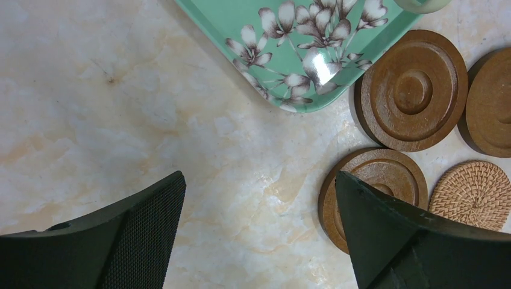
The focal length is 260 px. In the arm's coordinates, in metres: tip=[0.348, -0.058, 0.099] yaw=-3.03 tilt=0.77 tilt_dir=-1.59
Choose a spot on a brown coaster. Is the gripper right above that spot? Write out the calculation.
Brown coaster: at (412, 87)
Going straight down, the gripper lands at: (248, 156)
Offset right in the picture ~ 0.152 m
Offset up in the picture ~ 0.062 m
Picture right, in the arm's axes = (cos(yaw), sin(yaw)) = (cos(-3.03), sin(-3.03)) = (-0.994, -0.111)
Picture up, in the arm's axes = (-sin(yaw), cos(yaw)) = (0.111, -0.994)
Move = offset right * picture right + offset up * picture up = 0.152 * (-0.994, -0.111) + 0.062 * (0.111, -0.994) = (-0.144, -0.079) m
Goal = tip + move = (0.348, -0.058) + (-0.144, -0.079) = (0.204, -0.137) m
Distance to move = sqrt((-0.144)**2 + (-0.079)**2) = 0.164 m
Lined up (within 0.02 m)? 0.164 >= 0.02, so no
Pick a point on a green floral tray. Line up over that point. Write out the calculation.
Green floral tray: at (302, 45)
Going straight down, the gripper lands at: (248, 156)
Offset right in the picture ~ 0.046 m
Offset up in the picture ~ 0.094 m
Picture right, in the arm's axes = (cos(yaw), sin(yaw)) = (cos(-3.03), sin(-3.03)) = (-0.994, -0.111)
Picture up, in the arm's axes = (-sin(yaw), cos(yaw)) = (0.111, -0.994)
Move = offset right * picture right + offset up * picture up = 0.046 * (-0.994, -0.111) + 0.094 * (0.111, -0.994) = (-0.035, -0.099) m
Goal = tip + move = (0.348, -0.058) + (-0.035, -0.099) = (0.313, -0.157) m
Distance to move = sqrt((-0.035)**2 + (-0.099)**2) = 0.105 m
Already lined up (within 0.02 m)? 0.105 >= 0.02, so no
